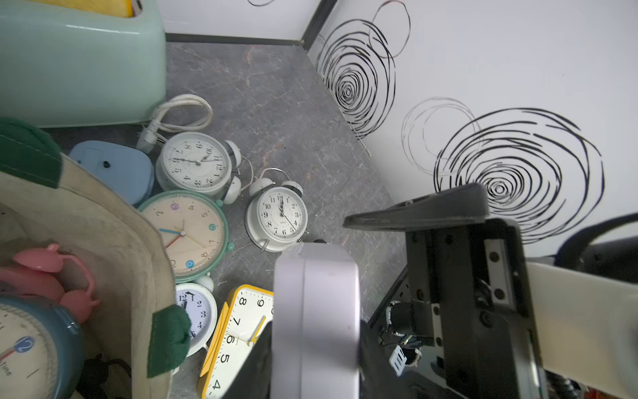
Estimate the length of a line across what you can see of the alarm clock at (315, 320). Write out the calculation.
Physical size ≈ 3.0 cm
Edges: (273, 320), (359, 321)
Size in the image = √((359 − 273)² + (321 − 320)²) = 86 px
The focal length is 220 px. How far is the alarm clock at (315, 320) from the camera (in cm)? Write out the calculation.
Distance from the camera = focal length × physical size ÷ size in the image = 220 × 3.0 ÷ 86 = 7.7 cm
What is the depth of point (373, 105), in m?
0.700
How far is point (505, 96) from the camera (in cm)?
49.3
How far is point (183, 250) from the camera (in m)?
0.312
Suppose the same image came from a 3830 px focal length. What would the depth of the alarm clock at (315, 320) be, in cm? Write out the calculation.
Distance from the camera = focal length × physical size ÷ size in the image = 3830 × 3.0 ÷ 86 = 133.6 cm
